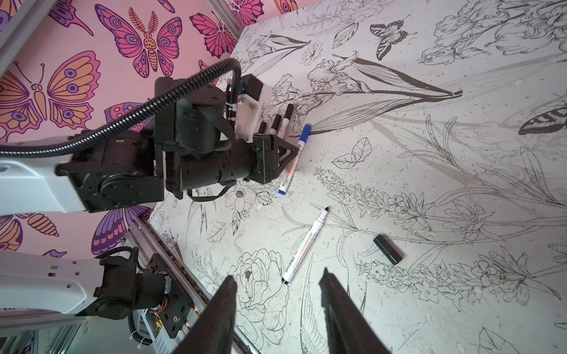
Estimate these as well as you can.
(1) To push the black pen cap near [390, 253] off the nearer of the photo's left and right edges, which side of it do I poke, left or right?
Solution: left
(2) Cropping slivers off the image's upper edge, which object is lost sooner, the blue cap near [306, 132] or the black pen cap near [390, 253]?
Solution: the blue cap
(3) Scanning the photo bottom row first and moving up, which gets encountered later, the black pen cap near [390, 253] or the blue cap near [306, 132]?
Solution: the blue cap
